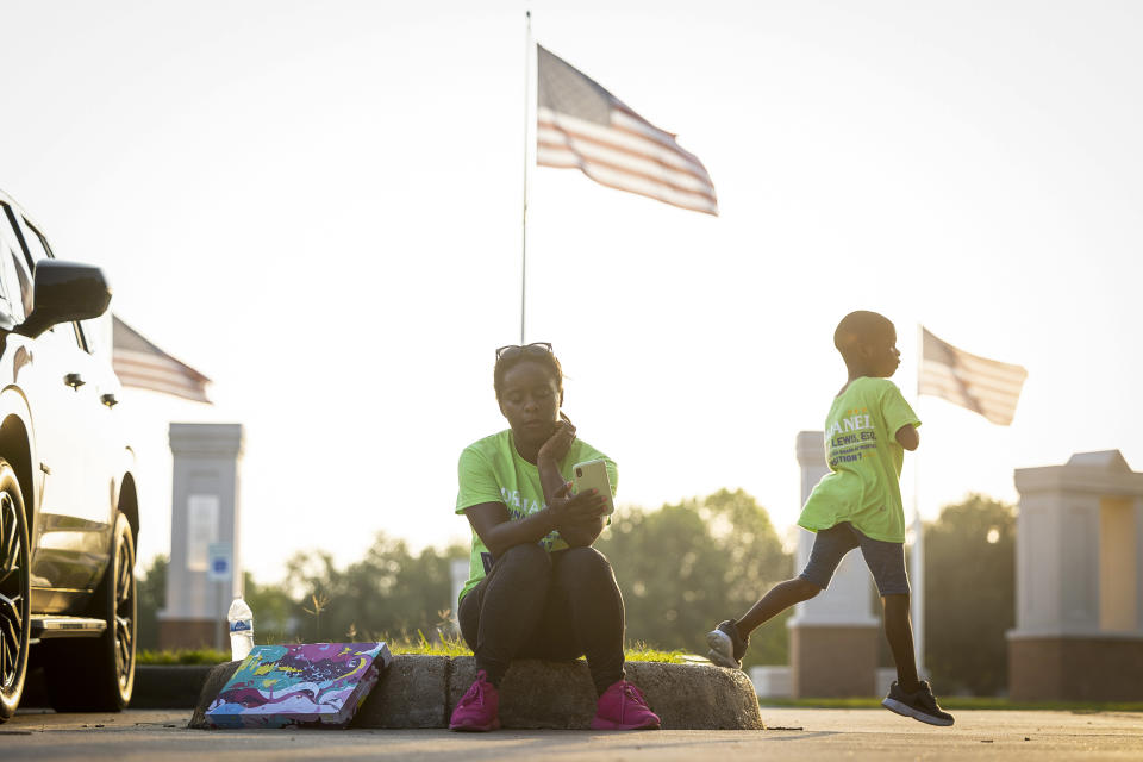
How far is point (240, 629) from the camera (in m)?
8.117
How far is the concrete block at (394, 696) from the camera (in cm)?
635.5
